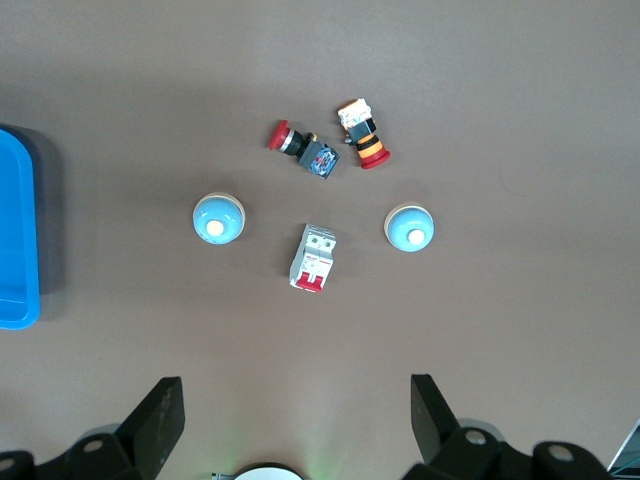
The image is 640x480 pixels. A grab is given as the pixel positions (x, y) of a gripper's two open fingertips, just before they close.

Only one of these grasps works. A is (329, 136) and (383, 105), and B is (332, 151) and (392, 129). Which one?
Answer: A

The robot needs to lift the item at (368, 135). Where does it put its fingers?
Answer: [[337, 138], [375, 112]]

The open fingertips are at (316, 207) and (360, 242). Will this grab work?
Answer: No

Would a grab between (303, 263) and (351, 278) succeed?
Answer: No

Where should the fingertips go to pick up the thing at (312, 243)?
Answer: [[290, 254], [333, 267]]

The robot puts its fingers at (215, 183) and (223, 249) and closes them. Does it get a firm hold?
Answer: Yes

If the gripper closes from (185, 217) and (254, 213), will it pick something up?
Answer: Yes

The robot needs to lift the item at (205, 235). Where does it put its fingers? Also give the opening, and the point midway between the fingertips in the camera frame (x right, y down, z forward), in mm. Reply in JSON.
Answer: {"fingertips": [[188, 202], [249, 231]], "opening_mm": 83, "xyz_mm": [-129, -31, 488]}

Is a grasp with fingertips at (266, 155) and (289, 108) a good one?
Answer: Yes

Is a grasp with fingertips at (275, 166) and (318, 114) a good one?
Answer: Yes

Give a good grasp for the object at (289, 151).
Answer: [[293, 168], [317, 125]]

